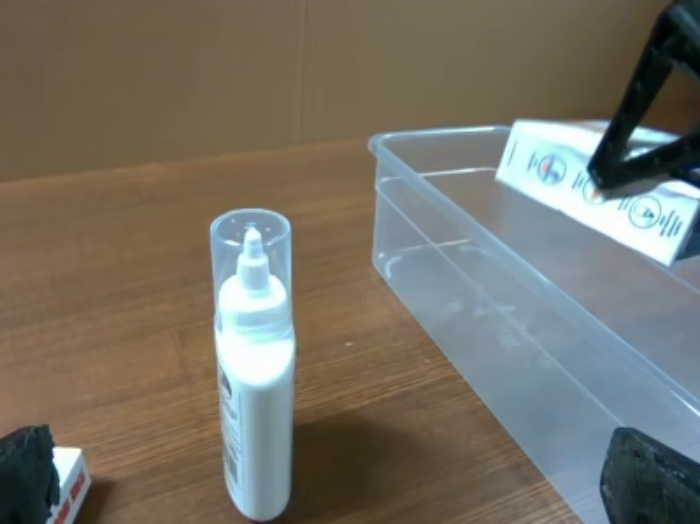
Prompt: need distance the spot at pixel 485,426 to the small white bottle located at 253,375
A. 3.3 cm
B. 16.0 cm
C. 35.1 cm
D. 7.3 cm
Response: B.

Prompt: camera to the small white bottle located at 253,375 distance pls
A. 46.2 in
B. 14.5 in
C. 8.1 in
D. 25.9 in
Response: C.

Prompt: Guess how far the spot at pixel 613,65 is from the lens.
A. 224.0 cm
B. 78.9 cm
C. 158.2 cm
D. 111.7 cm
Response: B.

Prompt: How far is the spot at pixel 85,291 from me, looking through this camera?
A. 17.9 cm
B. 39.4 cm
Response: B.

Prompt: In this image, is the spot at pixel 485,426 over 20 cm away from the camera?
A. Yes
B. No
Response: A.

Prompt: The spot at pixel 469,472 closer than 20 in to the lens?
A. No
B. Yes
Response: B.

